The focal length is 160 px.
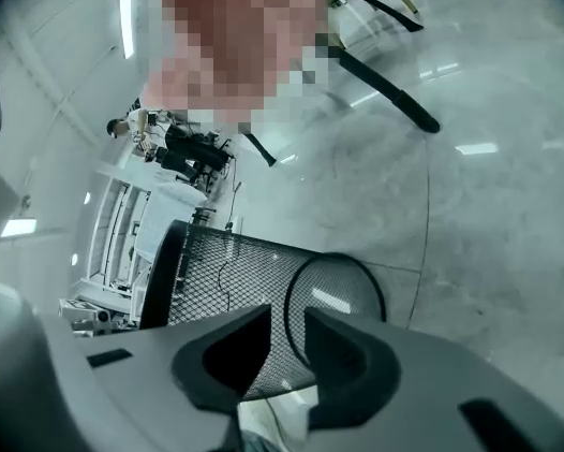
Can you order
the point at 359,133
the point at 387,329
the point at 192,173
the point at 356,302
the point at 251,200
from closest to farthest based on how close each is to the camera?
the point at 387,329 → the point at 356,302 → the point at 359,133 → the point at 251,200 → the point at 192,173

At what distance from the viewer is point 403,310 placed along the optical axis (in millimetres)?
176

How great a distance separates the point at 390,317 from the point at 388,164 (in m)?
0.27

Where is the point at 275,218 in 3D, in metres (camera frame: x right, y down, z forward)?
(-0.024, -0.026, 0.547)

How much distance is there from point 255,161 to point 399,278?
0.99m

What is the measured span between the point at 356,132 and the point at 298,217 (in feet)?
0.88

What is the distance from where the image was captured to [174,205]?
4.650 ft

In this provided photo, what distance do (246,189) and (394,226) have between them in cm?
84.9

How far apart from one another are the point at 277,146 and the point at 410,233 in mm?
726

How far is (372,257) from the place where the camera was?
0.796ft

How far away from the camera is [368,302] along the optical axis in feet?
0.72

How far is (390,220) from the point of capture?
233mm

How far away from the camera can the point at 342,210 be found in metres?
0.32

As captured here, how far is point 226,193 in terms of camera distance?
1429mm

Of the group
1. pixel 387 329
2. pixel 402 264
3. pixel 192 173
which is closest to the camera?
pixel 387 329

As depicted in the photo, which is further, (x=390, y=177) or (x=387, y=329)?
(x=390, y=177)

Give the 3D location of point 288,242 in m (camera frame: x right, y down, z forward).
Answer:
(0.019, 0.045, 0.444)

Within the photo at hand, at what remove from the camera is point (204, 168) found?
9.447 ft

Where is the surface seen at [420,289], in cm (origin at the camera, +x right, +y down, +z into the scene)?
(18.7, 8.6, 16.7)

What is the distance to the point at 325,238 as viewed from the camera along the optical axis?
1.116 ft

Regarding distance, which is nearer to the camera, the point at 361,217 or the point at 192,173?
the point at 361,217

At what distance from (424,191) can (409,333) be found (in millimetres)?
244

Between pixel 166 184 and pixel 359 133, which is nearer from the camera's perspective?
pixel 359 133
